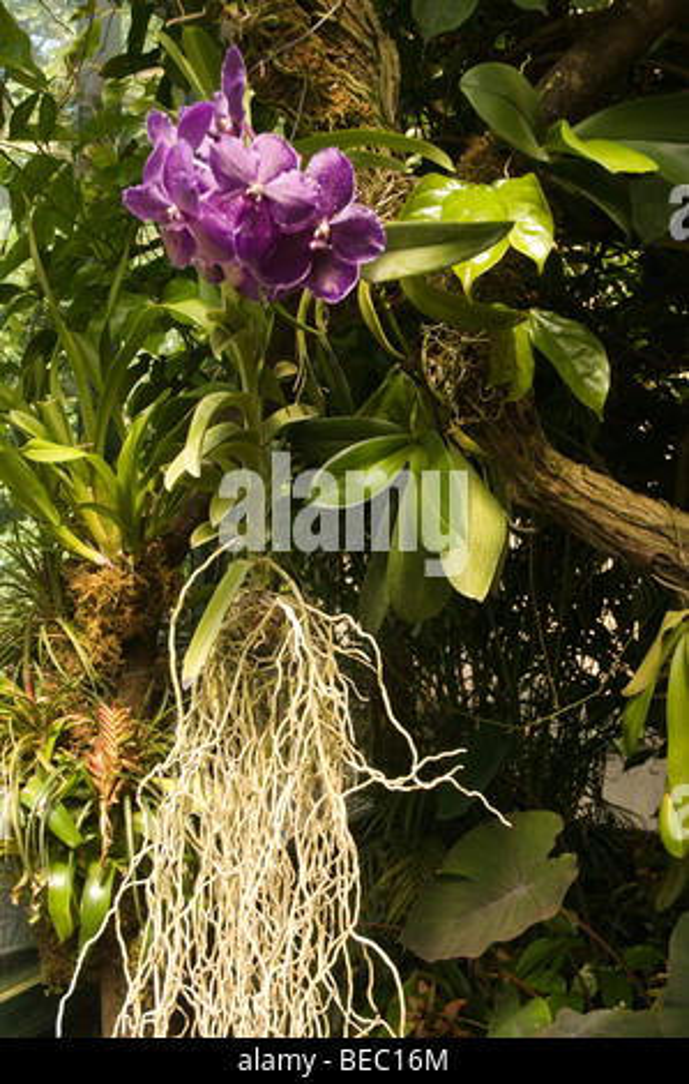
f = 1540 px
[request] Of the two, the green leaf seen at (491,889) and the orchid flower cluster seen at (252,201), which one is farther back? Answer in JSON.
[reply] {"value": "green leaf"}
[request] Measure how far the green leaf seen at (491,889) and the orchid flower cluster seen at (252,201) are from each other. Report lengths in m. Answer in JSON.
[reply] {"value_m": 0.96}
